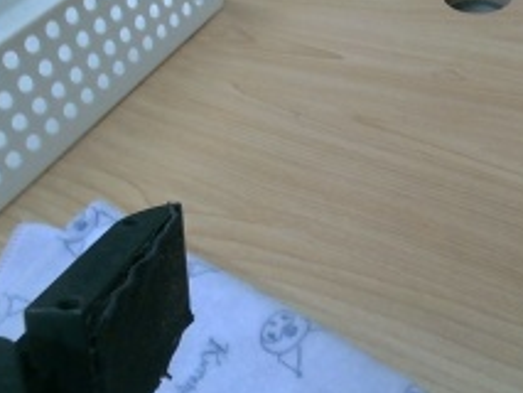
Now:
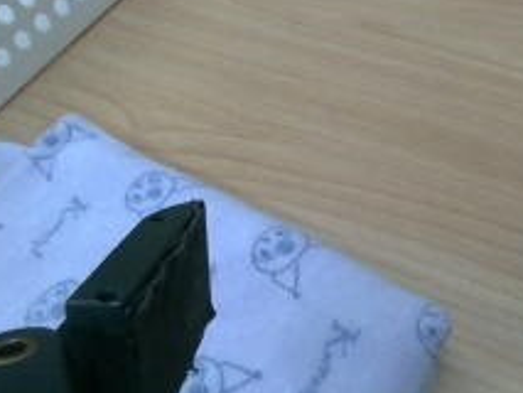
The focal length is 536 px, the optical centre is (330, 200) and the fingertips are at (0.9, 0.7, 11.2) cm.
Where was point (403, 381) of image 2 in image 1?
out of view
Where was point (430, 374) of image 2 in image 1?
out of view
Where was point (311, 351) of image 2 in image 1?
out of view
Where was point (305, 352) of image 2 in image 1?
out of view
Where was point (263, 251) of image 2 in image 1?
[270, 334]
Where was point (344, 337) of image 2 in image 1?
out of view
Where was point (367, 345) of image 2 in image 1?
out of view
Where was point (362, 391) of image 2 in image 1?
out of view
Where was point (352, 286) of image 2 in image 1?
[346, 367]
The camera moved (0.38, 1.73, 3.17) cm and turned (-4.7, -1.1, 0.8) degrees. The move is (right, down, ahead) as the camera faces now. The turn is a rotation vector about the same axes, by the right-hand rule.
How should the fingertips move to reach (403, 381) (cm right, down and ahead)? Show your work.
Same point in image 1: out of view, so can't triangulate
Depth ≈ 14.1 cm
Right of the camera = (x - centre x) * depth / focal length = (403 - 330) * 14.1 / 536 = 1.9 cm
Down from the camera = (y - centre y) * depth / focal length = (381 - 200) * 14.1 / 536 = 4.8 cm
From the fingertips = (right, down, depth) - fingertips = (1.9, 4.8, 14.1) - (0.9, 0.7, 11.2) = (1.0, 4.1, 2.9) cm
Between the fingers? no
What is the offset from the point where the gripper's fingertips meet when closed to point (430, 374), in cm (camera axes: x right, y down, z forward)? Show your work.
Same point in image 1: out of view, so can't triangulate
Depth ≈ 14.5 cm
Right of the camera = (x - centre x) * depth / focal length = (430 - 330) * 14.5 / 536 = 2.7 cm
Down from the camera = (y - centre y) * depth / focal length = (374 - 200) * 14.5 / 536 = 4.7 cm
From the fingertips = (right, down, depth) - fingertips = (2.7, 4.7, 14.5) - (0.9, 0.7, 11.2) = (1.8, 4.0, 3.3) cm
Between the fingers? no
